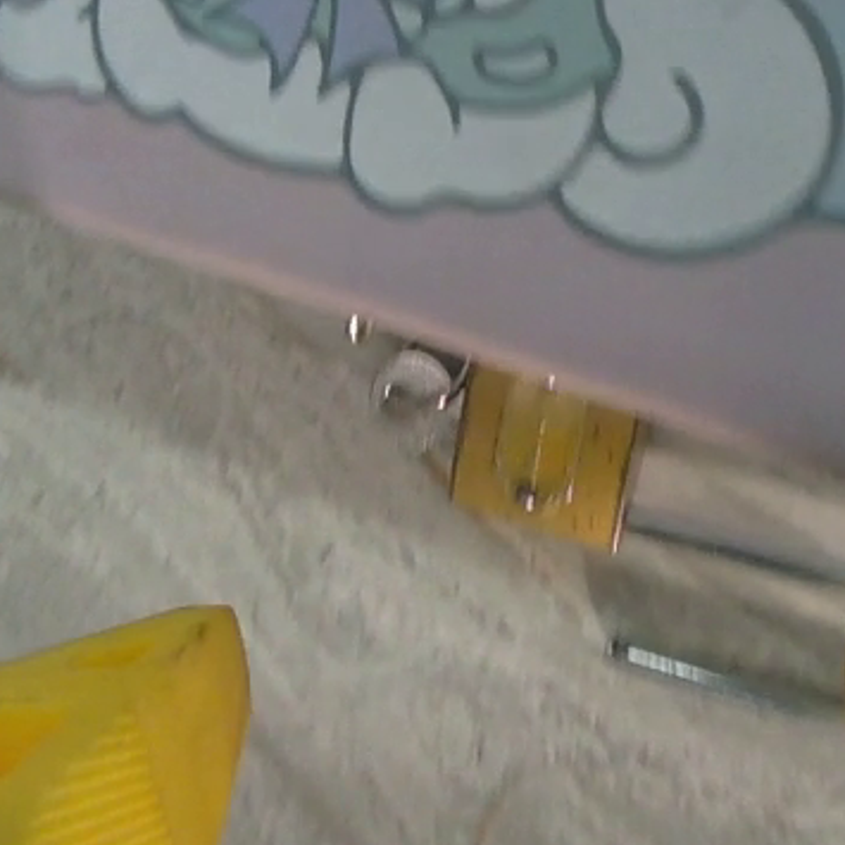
Is the x-value of the key at pixel (693, 672) larger than that of the padlock at pixel (541, 462) in the image? Answer: yes
From the camera's view, can you rule out the key at pixel (693, 672) being to the left of the padlock at pixel (541, 462)? Answer: yes
Scanning upward from the bottom edge of the image, which of the key at pixel (693, 672) or the padlock at pixel (541, 462) do you hit last? Answer: the padlock
